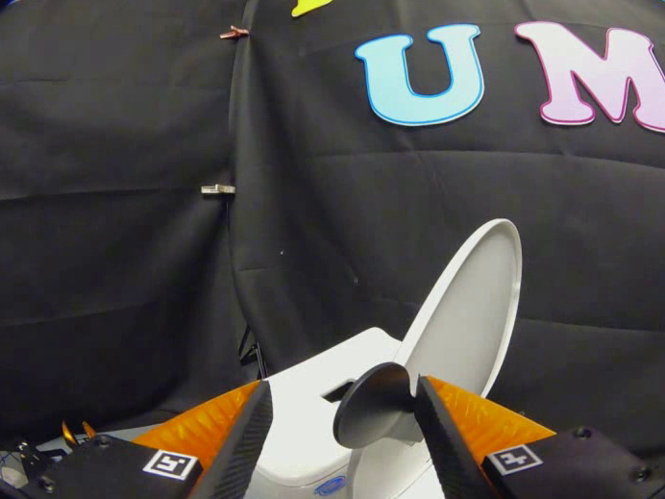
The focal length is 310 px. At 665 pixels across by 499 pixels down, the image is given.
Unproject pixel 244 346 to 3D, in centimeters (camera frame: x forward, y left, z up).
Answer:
(114.6, 35.4, -44.2)

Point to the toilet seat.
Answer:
(475, 300)

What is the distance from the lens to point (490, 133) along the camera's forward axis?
52.1 centimetres

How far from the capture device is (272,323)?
40.96 inches

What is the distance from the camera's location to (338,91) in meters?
0.686

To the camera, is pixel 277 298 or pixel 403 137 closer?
pixel 403 137

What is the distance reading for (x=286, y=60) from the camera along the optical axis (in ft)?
2.385

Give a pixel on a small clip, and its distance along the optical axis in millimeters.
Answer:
(218, 189), 871 millimeters

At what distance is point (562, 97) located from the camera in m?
0.393

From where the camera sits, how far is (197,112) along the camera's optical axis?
0.746m

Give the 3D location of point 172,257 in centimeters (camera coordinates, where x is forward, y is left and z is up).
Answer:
(83.9, 47.9, -2.5)

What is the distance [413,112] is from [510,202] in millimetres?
302

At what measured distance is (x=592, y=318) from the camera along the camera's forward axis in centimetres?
45.7

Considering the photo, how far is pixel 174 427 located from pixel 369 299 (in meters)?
0.762

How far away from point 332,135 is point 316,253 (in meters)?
0.380

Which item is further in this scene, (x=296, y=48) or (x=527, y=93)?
(x=296, y=48)

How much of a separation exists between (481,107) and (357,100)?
301mm

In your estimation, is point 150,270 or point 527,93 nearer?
point 527,93

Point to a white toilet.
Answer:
(307, 440)

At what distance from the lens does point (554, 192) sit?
1.555 feet
